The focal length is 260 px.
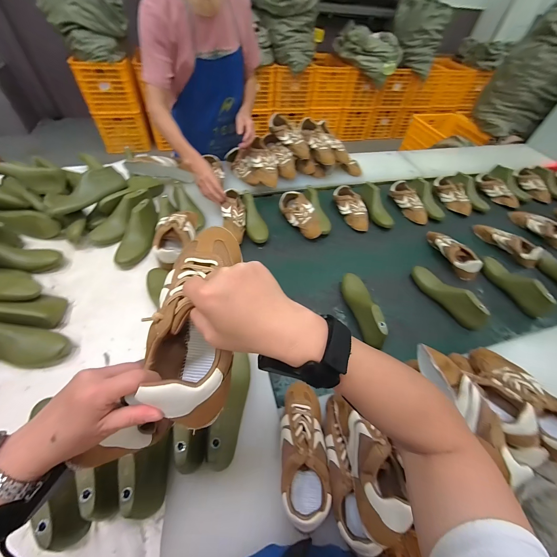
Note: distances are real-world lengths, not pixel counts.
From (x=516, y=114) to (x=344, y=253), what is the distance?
180.3cm

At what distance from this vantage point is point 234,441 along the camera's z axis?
0.489 meters

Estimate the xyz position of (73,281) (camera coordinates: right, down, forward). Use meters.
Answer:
(-0.583, 0.007, 0.726)

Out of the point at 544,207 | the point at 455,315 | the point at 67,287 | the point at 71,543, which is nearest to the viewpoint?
the point at 71,543

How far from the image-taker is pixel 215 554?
438 mm

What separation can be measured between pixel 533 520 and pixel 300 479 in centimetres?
63.5

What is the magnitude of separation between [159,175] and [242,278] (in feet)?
3.411

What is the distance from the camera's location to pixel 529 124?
5.388ft

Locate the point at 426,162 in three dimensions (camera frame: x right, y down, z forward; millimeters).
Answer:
(811, -639, 1405)

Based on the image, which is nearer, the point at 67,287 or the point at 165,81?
the point at 67,287

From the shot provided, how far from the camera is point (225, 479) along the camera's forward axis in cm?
49.8

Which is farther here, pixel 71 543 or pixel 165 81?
pixel 165 81

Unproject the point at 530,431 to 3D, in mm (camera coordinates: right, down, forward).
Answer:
(436, 265, 442)

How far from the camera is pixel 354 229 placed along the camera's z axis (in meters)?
1.052

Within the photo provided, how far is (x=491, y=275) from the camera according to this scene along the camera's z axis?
0.941 m

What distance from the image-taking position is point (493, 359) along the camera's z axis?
0.608m

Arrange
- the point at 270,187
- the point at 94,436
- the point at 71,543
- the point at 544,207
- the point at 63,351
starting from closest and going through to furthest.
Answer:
1. the point at 94,436
2. the point at 71,543
3. the point at 63,351
4. the point at 270,187
5. the point at 544,207

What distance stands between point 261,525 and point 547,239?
1480 mm

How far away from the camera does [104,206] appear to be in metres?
0.841

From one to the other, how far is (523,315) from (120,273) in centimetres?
127.9

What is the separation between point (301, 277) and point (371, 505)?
65.1 centimetres

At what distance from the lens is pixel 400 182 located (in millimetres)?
1167

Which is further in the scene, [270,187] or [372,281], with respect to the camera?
[270,187]
